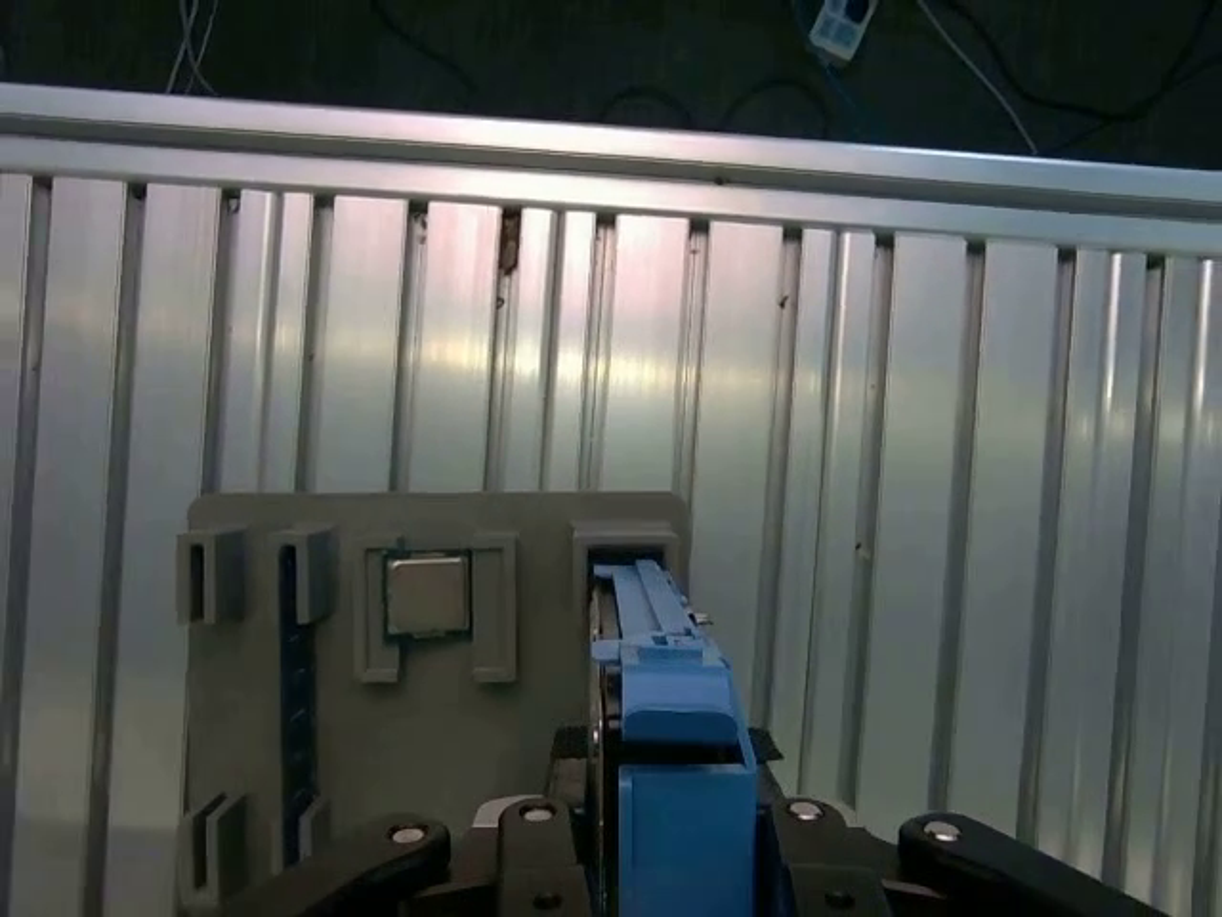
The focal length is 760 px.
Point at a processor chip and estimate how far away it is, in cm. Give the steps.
Pixel: (430, 595)
Endpoints: (427, 553), (427, 637)
Apparent span = 637 - 553 = 84 px
Physical span ≈ 3.4 cm
Distance from the camera = focal length · physical span / apparent span = 760 · 3.4 / 84 = 30.8 cm
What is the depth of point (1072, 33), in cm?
116.7
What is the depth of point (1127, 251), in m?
0.324
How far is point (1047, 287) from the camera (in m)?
0.324
